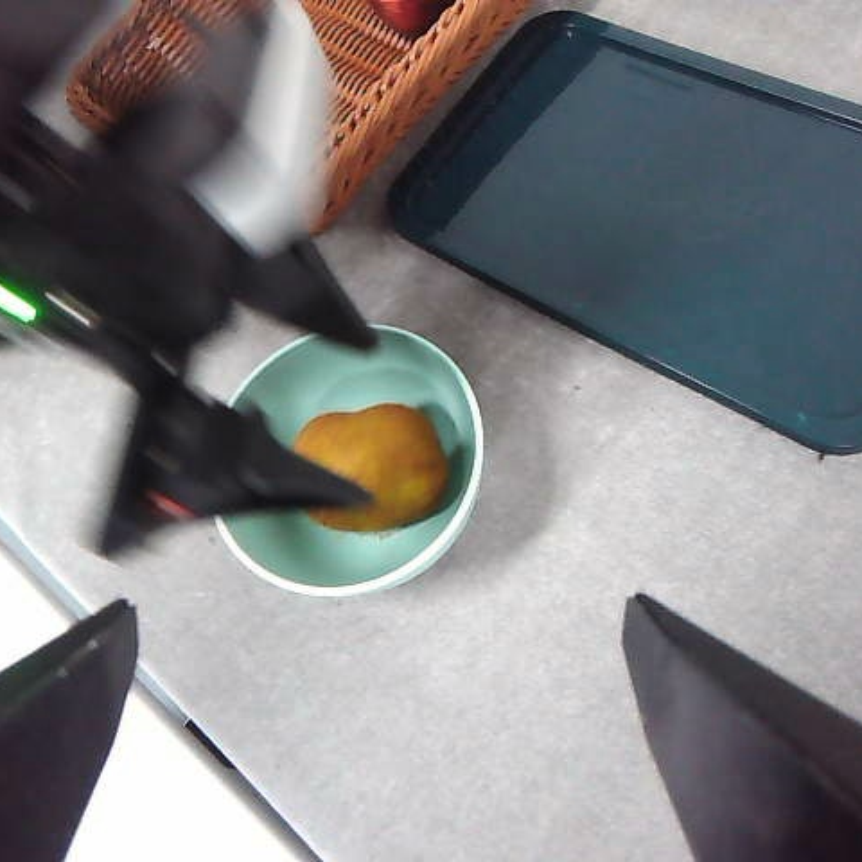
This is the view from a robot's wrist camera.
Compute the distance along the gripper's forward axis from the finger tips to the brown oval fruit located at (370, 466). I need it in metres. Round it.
0.20 metres.
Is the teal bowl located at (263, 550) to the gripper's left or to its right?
Left.
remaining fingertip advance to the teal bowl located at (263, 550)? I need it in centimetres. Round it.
20 centimetres.
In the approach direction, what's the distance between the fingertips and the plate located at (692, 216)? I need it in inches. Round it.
12 inches.
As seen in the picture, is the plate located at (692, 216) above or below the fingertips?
Above.
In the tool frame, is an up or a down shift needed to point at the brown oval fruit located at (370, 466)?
Down.
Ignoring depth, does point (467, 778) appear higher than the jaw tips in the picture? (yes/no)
No.
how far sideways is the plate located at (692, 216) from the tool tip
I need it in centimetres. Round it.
15 centimetres right.
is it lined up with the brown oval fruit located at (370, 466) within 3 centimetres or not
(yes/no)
No.
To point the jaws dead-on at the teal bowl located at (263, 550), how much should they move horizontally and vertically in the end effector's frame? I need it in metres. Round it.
0.05 metres left, then 0.10 metres down.
